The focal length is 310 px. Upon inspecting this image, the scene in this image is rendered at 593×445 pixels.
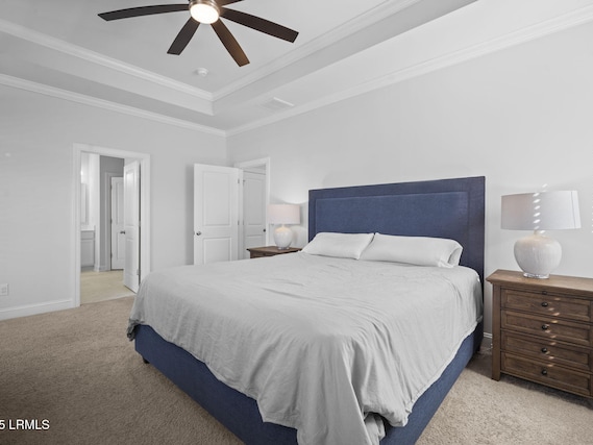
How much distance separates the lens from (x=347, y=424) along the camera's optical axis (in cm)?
102

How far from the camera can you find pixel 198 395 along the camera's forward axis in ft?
5.75

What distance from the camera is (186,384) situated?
6.11ft

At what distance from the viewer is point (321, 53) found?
10.2 ft

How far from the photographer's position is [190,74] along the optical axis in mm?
3773

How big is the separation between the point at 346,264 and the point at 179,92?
328cm

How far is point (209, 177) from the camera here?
4.91 meters

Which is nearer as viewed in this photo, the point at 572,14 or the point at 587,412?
the point at 587,412

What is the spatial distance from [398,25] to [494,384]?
2853mm

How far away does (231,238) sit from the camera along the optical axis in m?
5.26

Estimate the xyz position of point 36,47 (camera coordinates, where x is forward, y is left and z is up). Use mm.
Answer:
(3041, 2552, 1724)

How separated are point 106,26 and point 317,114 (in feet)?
7.88

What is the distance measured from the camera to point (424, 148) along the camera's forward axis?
3096 millimetres

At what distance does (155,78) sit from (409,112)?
308 centimetres

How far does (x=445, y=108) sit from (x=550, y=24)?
3.00ft

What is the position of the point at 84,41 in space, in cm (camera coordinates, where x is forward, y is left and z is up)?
(304, 209, 179)

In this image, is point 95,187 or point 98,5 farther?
point 95,187

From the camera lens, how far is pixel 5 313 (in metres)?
3.44

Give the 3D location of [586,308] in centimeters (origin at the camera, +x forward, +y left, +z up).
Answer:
(186, -179, -53)

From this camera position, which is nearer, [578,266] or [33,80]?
[578,266]

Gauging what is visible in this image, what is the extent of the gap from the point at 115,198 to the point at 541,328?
7730mm

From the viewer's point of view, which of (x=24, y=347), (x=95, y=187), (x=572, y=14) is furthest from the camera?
(x=95, y=187)

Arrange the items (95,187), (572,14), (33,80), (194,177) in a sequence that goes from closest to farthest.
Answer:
(572,14) < (33,80) < (194,177) < (95,187)
